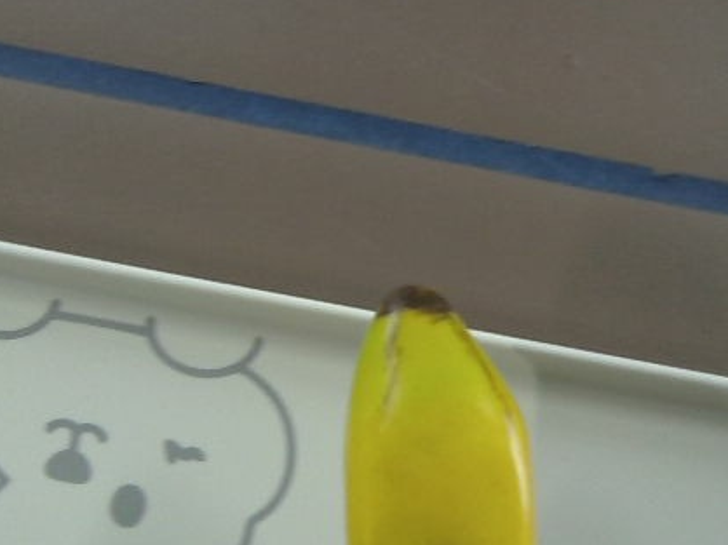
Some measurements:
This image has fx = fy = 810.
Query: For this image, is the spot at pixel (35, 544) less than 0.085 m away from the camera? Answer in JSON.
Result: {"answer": false}
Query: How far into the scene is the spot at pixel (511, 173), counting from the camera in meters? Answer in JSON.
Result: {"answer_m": 0.229}
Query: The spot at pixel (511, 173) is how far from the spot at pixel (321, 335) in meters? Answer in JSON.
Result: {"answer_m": 0.070}
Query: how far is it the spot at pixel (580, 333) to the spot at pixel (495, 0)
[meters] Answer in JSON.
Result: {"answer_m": 0.100}
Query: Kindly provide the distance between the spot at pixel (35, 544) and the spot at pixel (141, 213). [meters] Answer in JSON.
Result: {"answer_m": 0.089}
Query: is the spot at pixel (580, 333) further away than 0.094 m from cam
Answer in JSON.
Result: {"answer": true}
